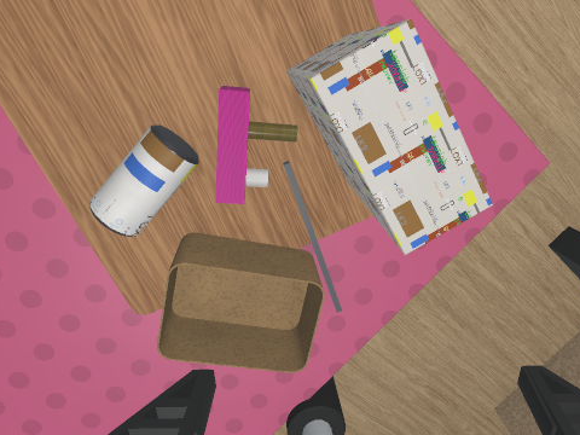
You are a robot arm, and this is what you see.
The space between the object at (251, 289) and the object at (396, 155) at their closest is 107 millimetres.
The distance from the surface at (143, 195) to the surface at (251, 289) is 202 millimetres.
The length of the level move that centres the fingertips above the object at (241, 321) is 226 millimetres.
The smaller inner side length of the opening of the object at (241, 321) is 122 millimetres.
